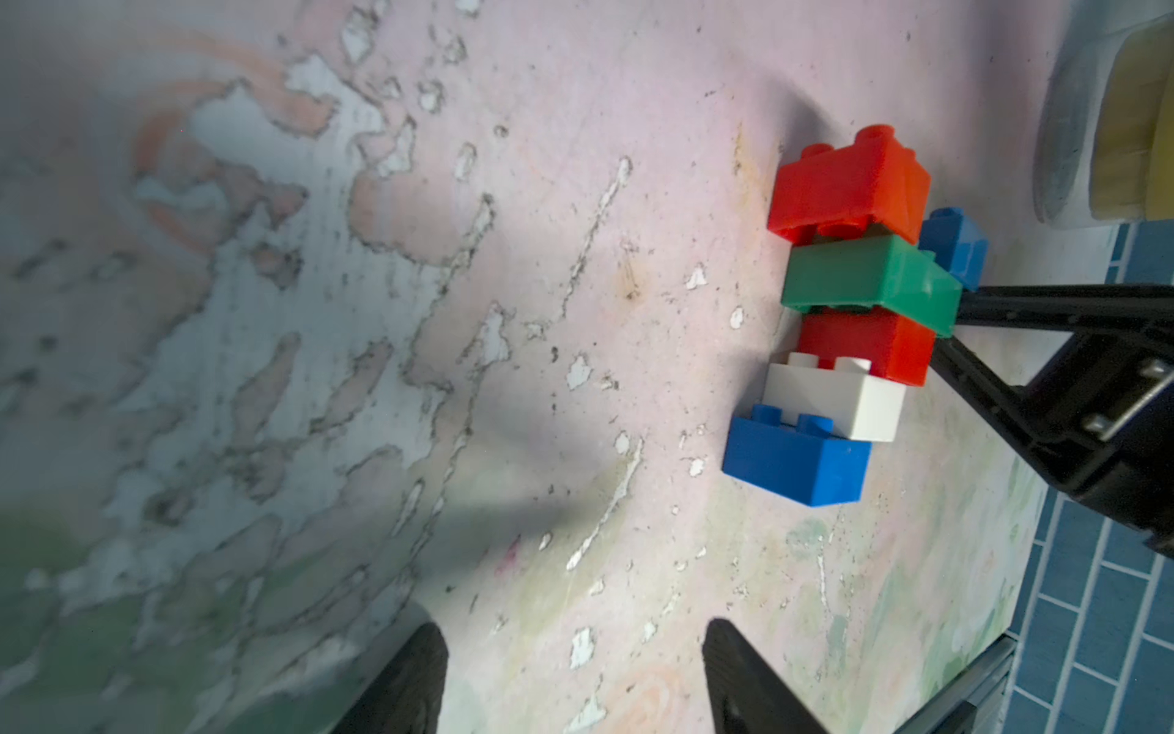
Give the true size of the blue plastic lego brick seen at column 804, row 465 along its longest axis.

approximately 45 millimeters

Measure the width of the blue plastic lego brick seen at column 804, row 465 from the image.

approximately 26 millimeters

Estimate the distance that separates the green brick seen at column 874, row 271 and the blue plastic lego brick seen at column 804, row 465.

approximately 58 millimeters

